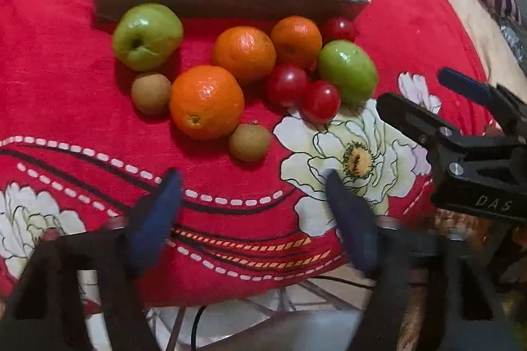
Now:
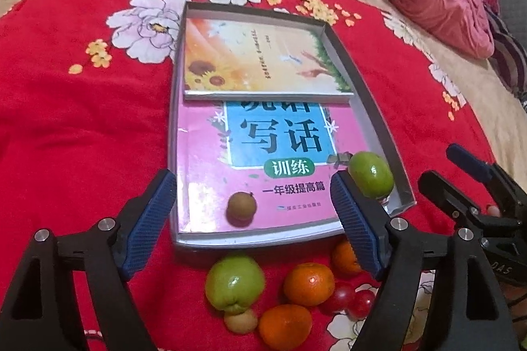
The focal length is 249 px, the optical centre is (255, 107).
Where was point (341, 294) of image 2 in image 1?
[288, 75]
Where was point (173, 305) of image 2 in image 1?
[77, 77]
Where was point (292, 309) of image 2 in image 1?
[215, 66]
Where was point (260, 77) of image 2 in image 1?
out of view
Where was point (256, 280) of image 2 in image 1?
[169, 18]
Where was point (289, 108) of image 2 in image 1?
out of view
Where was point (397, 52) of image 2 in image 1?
out of view
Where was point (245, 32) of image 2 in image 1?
out of view
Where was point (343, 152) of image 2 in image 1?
out of view
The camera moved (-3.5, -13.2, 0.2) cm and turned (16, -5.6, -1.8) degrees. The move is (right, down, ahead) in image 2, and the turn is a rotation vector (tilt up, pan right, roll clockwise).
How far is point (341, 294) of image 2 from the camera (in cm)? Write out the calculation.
Match in image 1: (288, 75)
Lens distortion: too large to triangulate
Depth by eye ≈ 15.5 cm
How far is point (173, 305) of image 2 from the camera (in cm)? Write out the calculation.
Match in image 1: (77, 77)
Lens distortion: too large to triangulate
Depth by eye ≈ 13.3 cm
